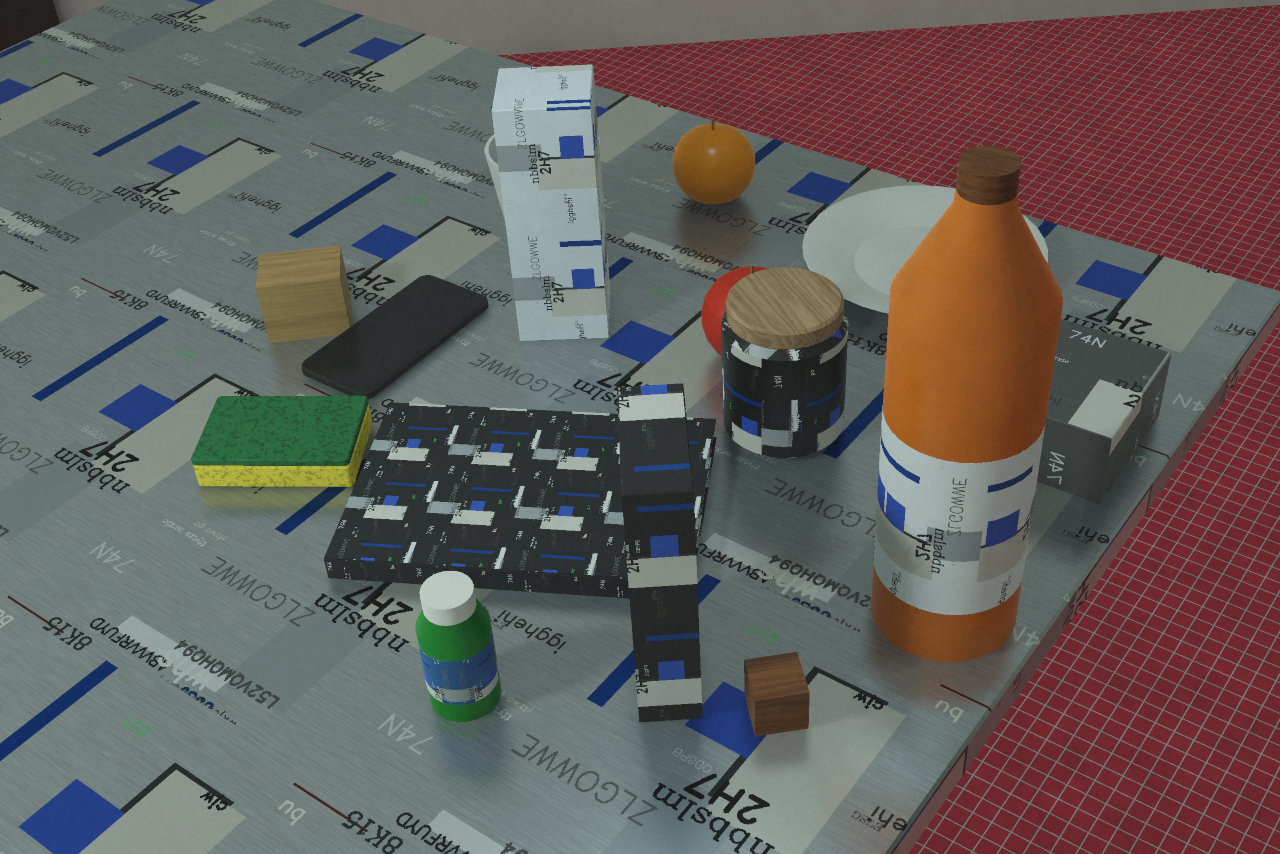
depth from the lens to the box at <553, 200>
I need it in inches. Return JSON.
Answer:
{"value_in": 43.7}
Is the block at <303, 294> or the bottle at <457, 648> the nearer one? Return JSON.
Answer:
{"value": "bottle"}
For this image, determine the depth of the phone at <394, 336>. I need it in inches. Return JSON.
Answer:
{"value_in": 46.8}
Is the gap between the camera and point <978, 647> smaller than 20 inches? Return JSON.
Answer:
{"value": false}
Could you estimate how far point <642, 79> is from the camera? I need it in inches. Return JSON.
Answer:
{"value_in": 135.7}
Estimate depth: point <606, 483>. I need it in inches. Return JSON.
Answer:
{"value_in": 40.6}
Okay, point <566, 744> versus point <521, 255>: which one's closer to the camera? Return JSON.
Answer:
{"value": "point <566, 744>"}
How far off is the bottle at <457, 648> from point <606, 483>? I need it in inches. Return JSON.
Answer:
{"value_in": 8.0}
